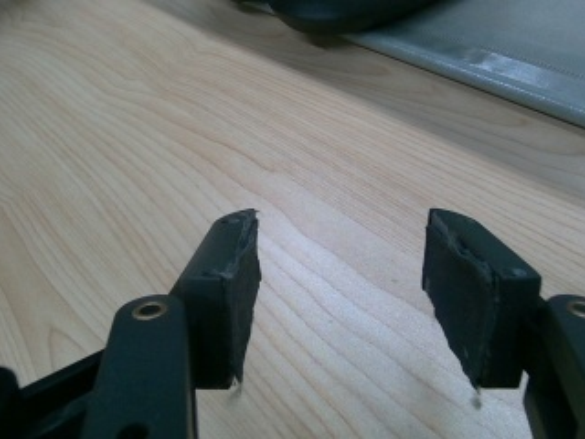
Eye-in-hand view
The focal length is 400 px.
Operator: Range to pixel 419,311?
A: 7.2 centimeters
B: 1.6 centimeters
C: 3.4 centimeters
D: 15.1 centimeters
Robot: D
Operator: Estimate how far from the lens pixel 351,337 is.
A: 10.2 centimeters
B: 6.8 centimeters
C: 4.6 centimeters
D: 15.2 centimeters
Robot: D
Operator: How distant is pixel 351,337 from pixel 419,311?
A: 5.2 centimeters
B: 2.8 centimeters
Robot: B
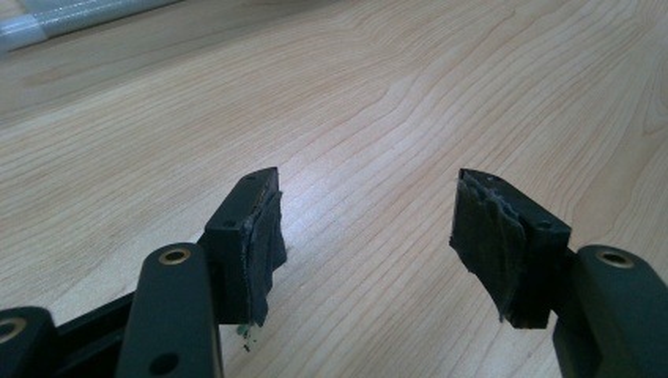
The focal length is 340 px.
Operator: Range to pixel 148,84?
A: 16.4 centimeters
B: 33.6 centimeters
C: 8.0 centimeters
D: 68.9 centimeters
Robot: A
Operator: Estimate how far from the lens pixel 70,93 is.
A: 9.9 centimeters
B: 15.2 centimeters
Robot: B
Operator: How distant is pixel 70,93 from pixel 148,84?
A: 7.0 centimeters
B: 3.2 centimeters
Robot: B
